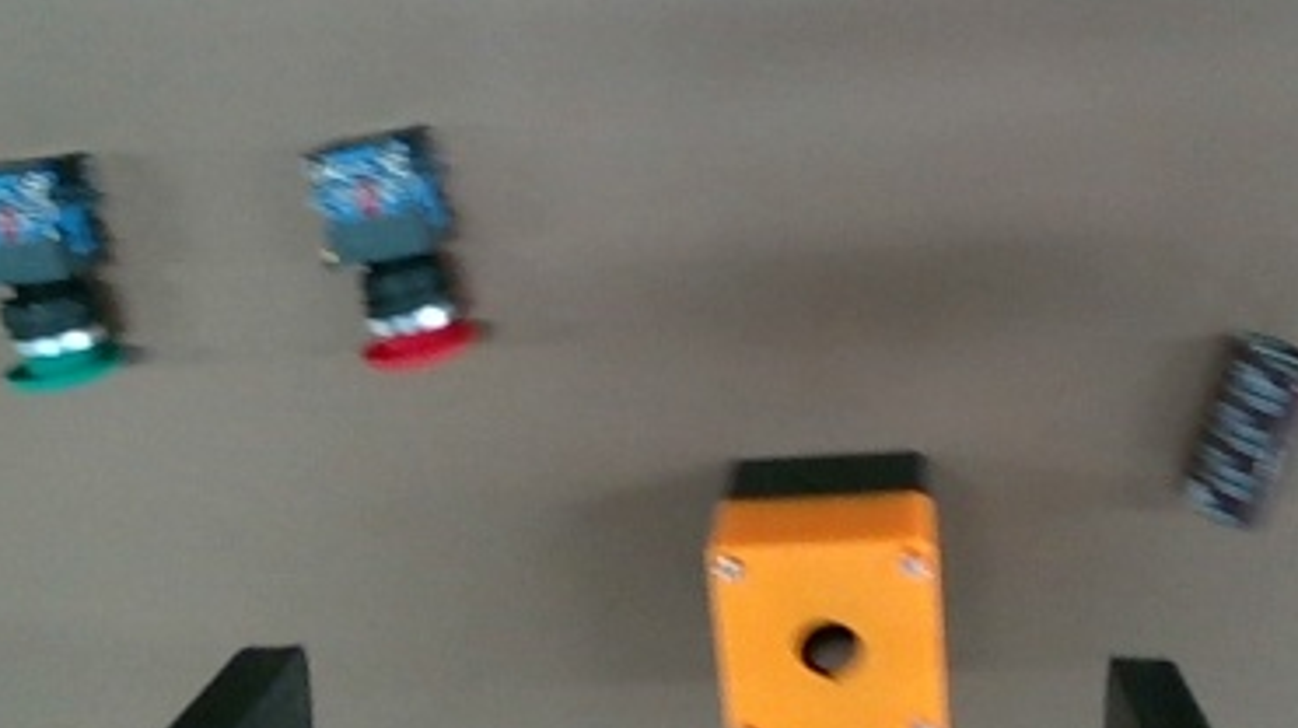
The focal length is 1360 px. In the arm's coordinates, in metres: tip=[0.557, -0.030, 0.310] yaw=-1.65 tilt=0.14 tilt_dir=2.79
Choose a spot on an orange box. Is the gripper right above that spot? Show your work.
Orange box: at (827, 544)
Going straight down, the gripper lands at: (802, 148)
Gap right in the image ≈ 0.009 m
Gap up in the image ≈ -0.121 m
Image right, in the arm's axes = (cos(yaw), sin(yaw)) = (cos(-1.65), sin(-1.65)) = (-0.079, -0.997)
Image up, in the arm's axes = (-sin(yaw), cos(yaw)) = (0.997, -0.079)
Move = gap right · image right + gap up · image up = 0.009 · (-0.079, -0.997) + (-0.121) · (0.997, -0.079) = (-0.121, 0.001) m
Target = tip + move = (0.557, -0.030) + (-0.121, 0.001) = (0.436, -0.029) m
Length of the move = √((-0.121)² + 0.001²) = 0.121 m
Lined up (within 0.02 m)? 0.121 ≥ 0.02, so no
